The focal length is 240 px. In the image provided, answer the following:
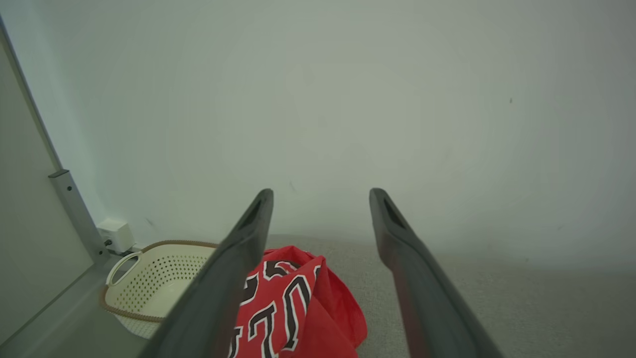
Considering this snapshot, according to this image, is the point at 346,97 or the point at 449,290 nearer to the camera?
the point at 449,290

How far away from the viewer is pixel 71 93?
0.528 m

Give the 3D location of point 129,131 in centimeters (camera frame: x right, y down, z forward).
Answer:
(-41.1, -9.3, 52.9)

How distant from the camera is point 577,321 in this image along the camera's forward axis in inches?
10.35

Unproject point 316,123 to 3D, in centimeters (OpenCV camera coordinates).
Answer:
(0.1, -8.9, 44.0)

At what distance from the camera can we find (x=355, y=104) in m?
0.414

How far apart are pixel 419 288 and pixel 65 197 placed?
81.6 centimetres

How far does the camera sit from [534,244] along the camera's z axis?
1.440 ft

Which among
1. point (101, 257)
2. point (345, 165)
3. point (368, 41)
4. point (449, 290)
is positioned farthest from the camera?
point (101, 257)

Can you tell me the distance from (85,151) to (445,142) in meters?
0.801

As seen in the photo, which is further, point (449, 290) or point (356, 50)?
point (356, 50)

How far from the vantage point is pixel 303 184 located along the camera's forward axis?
48.9cm

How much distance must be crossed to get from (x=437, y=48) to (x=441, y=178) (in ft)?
0.699

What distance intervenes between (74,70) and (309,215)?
0.600 m

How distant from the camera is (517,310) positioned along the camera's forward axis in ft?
0.912

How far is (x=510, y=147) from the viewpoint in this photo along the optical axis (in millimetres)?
388

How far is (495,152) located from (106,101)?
771 millimetres

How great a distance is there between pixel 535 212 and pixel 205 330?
551mm

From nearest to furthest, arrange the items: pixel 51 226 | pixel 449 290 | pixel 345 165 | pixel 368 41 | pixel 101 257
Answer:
pixel 449 290 → pixel 368 41 → pixel 345 165 → pixel 51 226 → pixel 101 257

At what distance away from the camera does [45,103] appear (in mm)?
525

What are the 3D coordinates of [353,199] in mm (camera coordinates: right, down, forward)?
(72, 52, 479)

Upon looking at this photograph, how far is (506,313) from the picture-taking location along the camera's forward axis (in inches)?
10.87

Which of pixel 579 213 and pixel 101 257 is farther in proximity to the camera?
pixel 101 257
